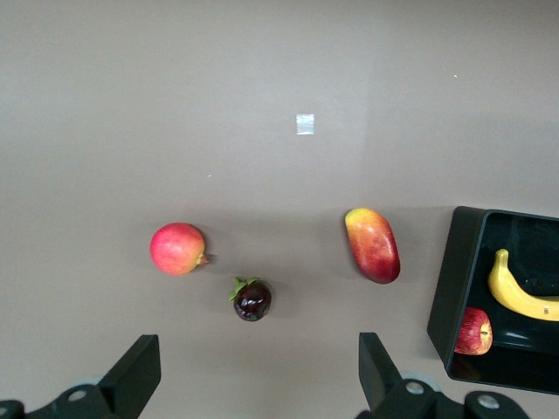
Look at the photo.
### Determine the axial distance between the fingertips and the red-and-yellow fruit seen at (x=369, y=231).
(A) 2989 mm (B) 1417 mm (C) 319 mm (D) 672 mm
(C)

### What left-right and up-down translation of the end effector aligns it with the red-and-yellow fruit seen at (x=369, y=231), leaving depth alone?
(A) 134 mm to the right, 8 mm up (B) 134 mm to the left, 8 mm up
(A)

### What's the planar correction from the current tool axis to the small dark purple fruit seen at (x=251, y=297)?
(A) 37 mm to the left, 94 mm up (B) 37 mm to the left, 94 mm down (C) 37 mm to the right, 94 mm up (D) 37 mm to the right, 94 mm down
(B)

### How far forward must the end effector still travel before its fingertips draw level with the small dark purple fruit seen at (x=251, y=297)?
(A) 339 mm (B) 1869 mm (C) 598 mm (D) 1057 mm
(A)

